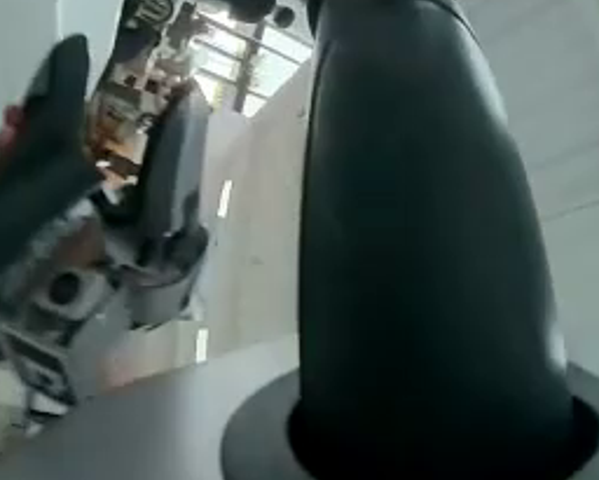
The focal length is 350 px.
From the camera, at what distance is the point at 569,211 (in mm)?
1596

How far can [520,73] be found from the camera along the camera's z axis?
190.9cm

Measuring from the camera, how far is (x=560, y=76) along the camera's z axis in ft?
5.354

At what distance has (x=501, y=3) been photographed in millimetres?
2064

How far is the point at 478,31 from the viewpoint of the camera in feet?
7.493

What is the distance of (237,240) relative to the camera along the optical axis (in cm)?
597.8

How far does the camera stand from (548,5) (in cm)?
167.5

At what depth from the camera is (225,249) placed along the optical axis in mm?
5884

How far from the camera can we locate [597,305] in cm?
143.5
